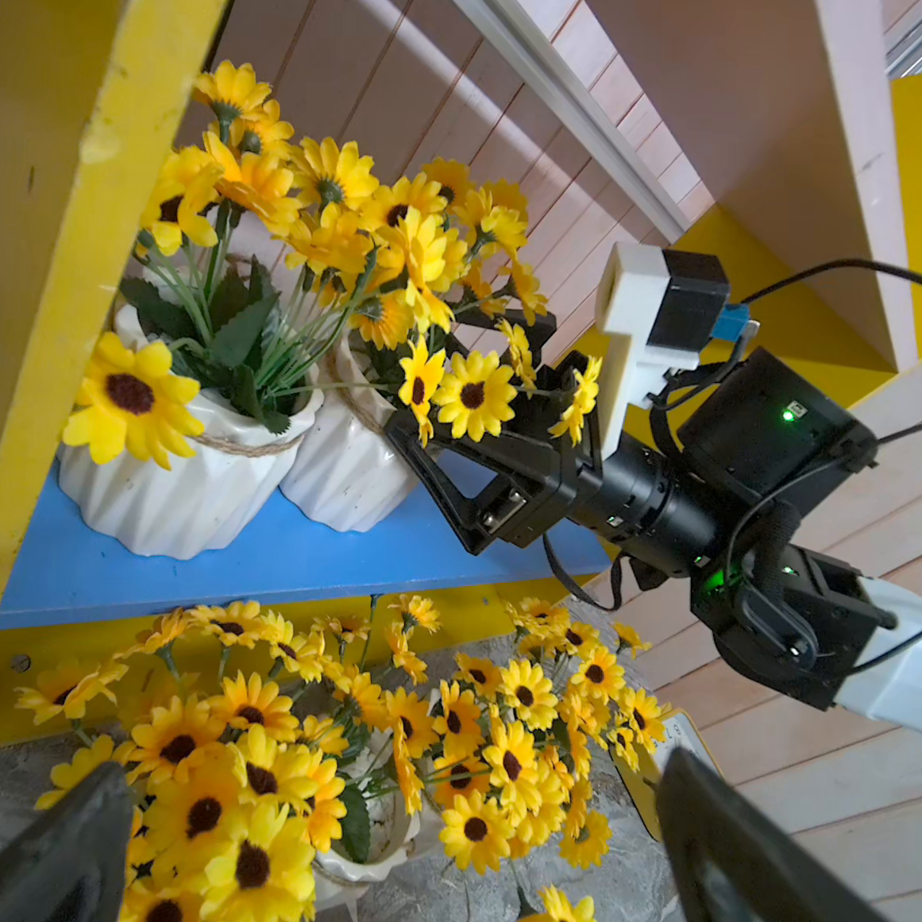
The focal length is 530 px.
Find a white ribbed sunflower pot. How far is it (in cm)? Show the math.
Location: (177, 513)
Opposite edges: (84, 520), (305, 432)
Apparent size = √((305 - 84)² + (520 - 432)²) = 238 px
Real size ≈ 9.4 cm
Distance from the camera = focal length × real size / apparent size = 530 × 9.4 / 238 = 20.9 cm
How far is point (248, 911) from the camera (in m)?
0.160
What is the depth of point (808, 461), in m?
0.252
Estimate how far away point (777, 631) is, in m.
0.262
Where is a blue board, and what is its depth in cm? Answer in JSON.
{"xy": [76, 579], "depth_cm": 20.3}
